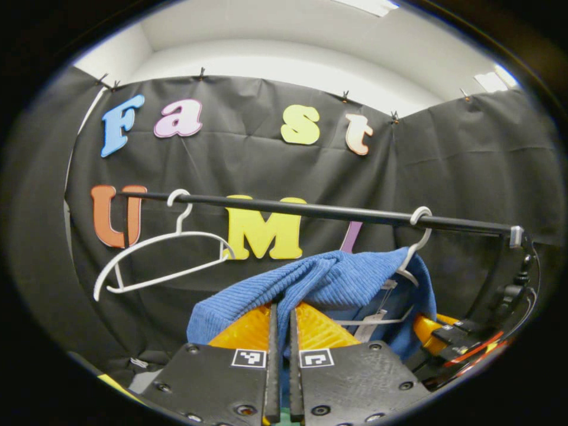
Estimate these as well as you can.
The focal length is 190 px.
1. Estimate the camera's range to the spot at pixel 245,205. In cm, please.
24.3
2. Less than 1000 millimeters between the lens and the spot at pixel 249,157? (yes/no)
yes
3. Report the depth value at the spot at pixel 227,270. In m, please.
0.705
